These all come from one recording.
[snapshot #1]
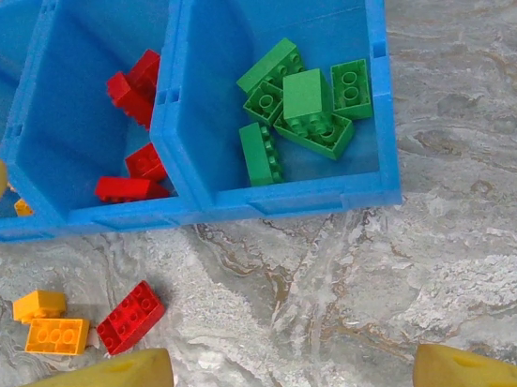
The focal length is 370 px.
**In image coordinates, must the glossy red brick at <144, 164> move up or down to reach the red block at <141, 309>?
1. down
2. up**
1

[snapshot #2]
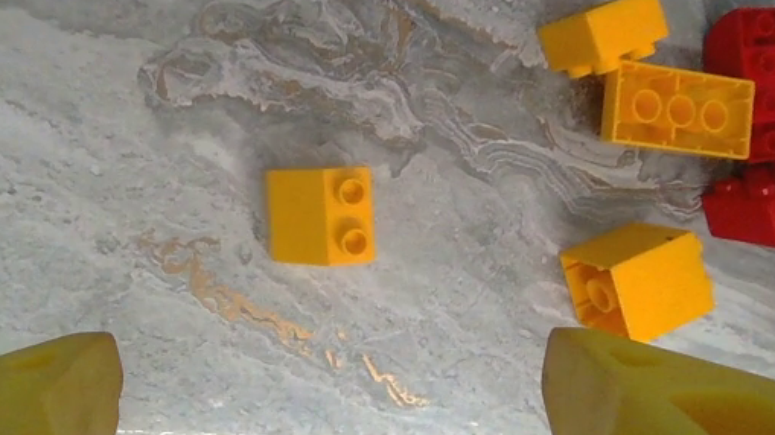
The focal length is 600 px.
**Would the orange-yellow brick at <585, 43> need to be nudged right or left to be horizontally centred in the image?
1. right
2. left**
2

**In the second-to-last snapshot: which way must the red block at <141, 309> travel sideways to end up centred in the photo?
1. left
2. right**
2

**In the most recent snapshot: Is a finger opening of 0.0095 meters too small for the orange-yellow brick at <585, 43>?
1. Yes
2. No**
1

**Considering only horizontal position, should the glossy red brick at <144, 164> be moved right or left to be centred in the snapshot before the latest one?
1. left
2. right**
2

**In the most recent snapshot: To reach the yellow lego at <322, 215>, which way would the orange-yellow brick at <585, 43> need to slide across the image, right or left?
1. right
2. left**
2

